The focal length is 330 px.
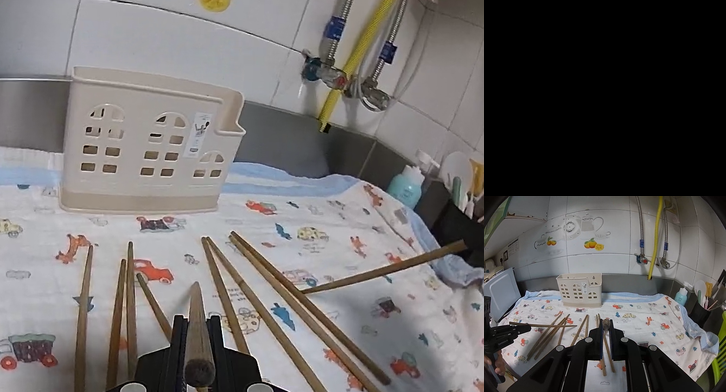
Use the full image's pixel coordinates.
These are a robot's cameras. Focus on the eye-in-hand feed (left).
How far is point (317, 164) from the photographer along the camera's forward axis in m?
0.668

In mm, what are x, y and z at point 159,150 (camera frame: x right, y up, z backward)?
(-82, 47, -328)

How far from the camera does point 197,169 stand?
1.205 feet

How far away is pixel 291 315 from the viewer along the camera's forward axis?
0.300m

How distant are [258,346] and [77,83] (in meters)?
0.273

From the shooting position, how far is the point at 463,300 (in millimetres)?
446

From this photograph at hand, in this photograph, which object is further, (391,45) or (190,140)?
(391,45)

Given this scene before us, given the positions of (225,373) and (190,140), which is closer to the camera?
(225,373)

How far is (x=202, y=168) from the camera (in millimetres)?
371

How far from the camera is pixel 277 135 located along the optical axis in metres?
0.575

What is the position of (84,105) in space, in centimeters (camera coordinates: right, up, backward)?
(-13.7, 8.5, -26.9)

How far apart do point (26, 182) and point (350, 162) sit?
0.625 m

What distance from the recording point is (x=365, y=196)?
626 millimetres

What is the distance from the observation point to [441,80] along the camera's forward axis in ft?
1.953

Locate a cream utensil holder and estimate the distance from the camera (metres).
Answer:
(149, 146), 0.320 metres

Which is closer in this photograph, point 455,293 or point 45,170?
point 45,170

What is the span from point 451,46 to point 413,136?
23.0cm

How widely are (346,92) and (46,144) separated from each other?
0.536 meters
